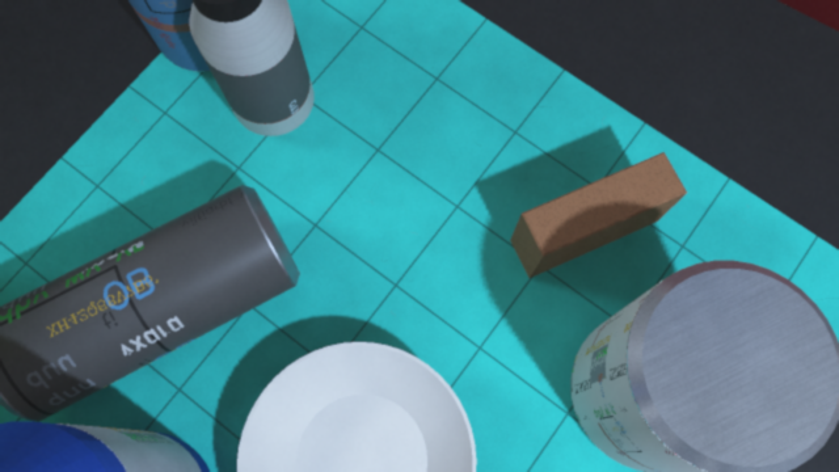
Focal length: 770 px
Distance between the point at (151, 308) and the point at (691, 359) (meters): 0.215
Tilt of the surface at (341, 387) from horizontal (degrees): 55
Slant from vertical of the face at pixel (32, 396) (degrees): 38
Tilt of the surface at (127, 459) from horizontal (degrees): 90
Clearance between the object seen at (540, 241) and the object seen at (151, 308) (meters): 0.103
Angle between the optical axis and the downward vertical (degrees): 16
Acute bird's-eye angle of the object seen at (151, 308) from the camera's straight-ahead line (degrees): 61
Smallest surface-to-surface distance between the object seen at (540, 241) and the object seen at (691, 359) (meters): 0.034
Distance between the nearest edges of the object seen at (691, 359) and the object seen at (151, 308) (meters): 0.134
